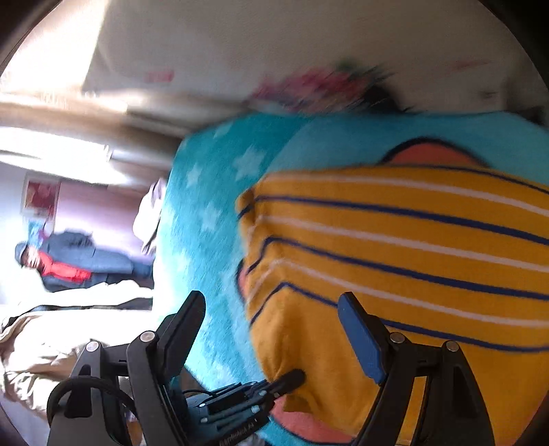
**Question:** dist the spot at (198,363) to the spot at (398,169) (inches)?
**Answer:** 17.4 inches

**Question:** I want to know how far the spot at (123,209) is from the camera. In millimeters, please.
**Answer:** 1226 millimeters

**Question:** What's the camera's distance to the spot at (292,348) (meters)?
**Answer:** 0.193 meters

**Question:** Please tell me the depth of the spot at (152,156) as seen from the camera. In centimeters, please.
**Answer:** 44.9 centimeters

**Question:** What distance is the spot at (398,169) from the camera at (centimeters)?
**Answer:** 15.2 centimeters

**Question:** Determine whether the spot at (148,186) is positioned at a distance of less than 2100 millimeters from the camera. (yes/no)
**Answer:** yes

